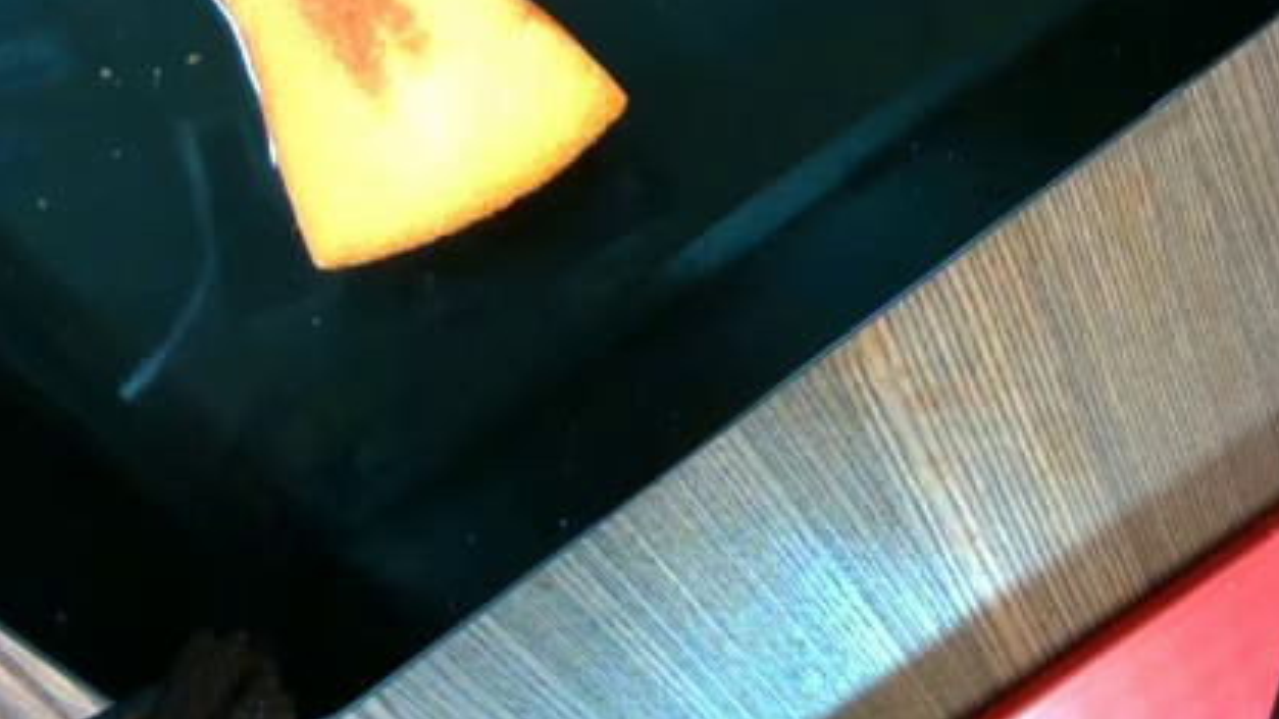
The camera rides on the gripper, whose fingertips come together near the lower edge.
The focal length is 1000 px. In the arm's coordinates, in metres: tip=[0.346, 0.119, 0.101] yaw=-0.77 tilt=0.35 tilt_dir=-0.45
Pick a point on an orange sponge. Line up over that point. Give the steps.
Orange sponge: at (380, 22)
Spot straight below the gripper: (585, 332)
Error right in the image ~ -0.029 m
Error up in the image ~ 0.059 m
Image right, in the arm's axes = (cos(yaw), sin(yaw)) = (cos(-0.77), sin(-0.77)) = (0.718, -0.696)
Image up, in the arm's axes = (-sin(yaw), cos(yaw)) = (0.696, 0.718)
Move = error right * image right + error up * image up = -0.029 * (0.718, -0.696) + 0.059 * (0.696, 0.718) = (0.020, 0.063) m
Target = tip + move = (0.346, 0.119) + (0.020, 0.063) = (0.366, 0.182) m
Length of the move = sqrt(0.020**2 + 0.063**2) = 0.066 m
Lined up before moving (within 0.02 m)? 0.066 >= 0.02, so no
